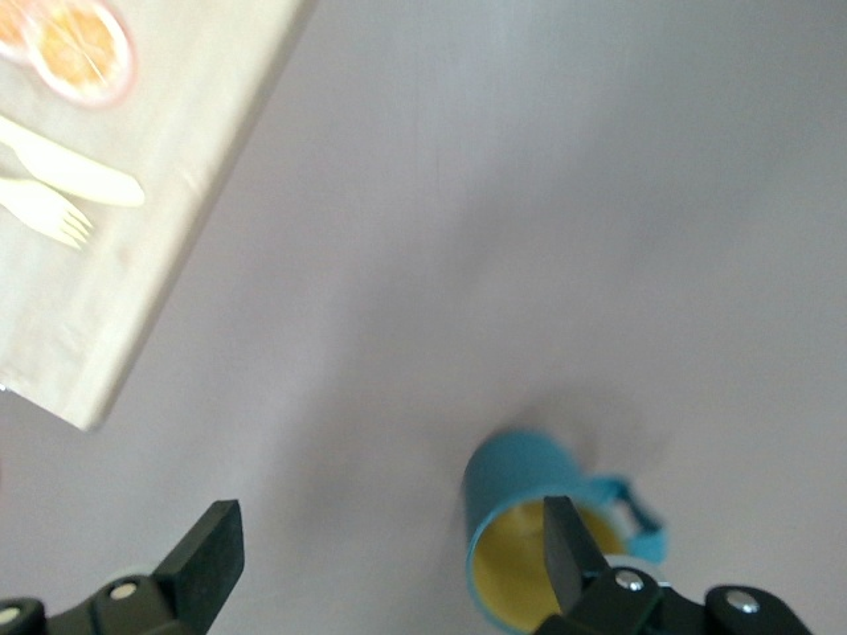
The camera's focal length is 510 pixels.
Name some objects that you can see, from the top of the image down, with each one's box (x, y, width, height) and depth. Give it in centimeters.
wooden cutting board: [0, 0, 310, 430], 32.2 cm
orange slice: [25, 0, 109, 106], 30.0 cm
cream plastic knife: [0, 115, 144, 91], 30.5 cm
cream plastic fork: [0, 177, 93, 72], 30.9 cm

